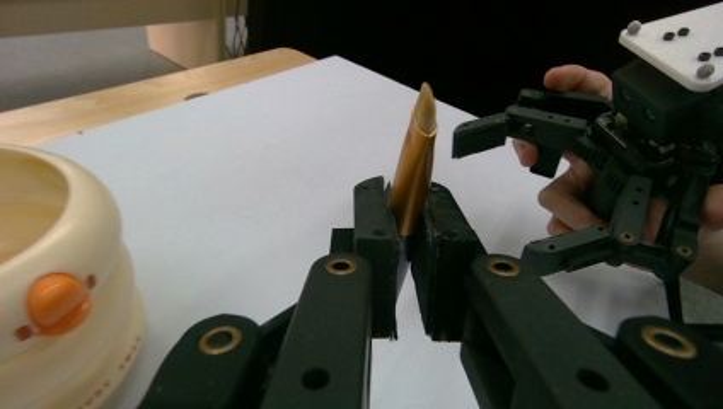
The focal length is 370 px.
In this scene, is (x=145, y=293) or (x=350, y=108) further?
(x=350, y=108)

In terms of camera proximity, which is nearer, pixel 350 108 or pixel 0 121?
pixel 0 121

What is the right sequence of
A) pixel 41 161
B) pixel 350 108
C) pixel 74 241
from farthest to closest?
pixel 350 108
pixel 41 161
pixel 74 241

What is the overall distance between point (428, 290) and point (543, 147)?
20.1 centimetres

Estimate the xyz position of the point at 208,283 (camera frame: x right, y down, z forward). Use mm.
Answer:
(-98, 51, 237)

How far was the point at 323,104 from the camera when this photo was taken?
18.16 inches

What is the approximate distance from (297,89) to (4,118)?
0.964 ft

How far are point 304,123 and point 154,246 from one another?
219 millimetres

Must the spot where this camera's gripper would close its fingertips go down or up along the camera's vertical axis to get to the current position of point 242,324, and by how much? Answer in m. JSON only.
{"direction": "down", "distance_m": 0.018}

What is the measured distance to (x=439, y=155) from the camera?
426 millimetres

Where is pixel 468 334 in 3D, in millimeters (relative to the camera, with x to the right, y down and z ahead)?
(23, 28, 79)

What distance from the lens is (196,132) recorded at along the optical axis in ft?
1.182

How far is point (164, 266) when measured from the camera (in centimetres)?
24.0

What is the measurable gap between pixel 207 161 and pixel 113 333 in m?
0.194

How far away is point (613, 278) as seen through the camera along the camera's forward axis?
1.070ft

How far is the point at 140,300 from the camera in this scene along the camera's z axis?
203mm

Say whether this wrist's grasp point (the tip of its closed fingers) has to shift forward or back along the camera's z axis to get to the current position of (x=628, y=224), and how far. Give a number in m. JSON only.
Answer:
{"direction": "forward", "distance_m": 0.065}

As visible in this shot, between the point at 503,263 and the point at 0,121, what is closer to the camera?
the point at 503,263

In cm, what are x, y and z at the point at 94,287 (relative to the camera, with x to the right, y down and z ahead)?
(-9.8, 3.0, 13.4)

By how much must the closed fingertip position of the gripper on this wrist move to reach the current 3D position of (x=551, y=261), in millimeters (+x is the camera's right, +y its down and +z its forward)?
(81, 25, 65)

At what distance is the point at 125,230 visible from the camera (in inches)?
9.97

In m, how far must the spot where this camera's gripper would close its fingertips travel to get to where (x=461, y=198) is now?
0.275

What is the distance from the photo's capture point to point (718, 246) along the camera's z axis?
0.222 m

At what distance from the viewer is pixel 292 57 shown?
61.4 cm

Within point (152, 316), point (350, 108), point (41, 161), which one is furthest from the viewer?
point (350, 108)

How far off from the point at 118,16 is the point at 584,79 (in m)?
1.621

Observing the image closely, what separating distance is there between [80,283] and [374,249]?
110mm
